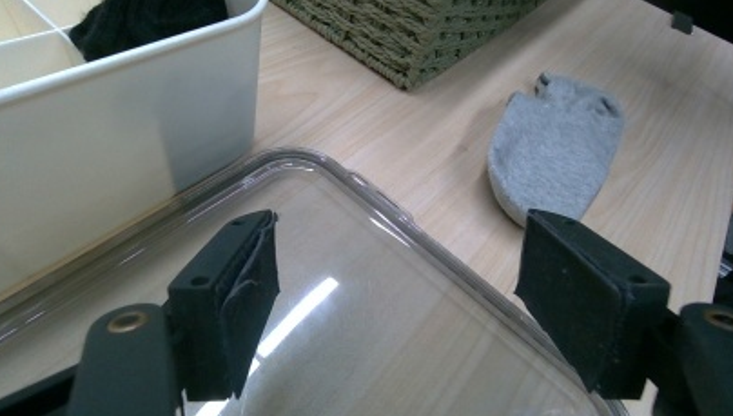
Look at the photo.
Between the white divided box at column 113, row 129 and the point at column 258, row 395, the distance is 9.9 centimeters.
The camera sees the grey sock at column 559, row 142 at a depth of 24.8 centimeters.
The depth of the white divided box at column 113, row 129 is 12.0 centimeters.
